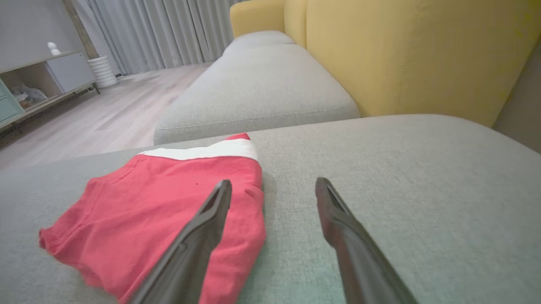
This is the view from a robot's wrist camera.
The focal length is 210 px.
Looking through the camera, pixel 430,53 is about 0.40 meters away.
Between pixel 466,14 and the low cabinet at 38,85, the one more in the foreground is pixel 466,14.
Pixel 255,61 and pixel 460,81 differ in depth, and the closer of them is pixel 460,81.
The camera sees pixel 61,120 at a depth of 1.82 meters.
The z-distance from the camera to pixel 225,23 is 2.95 meters.
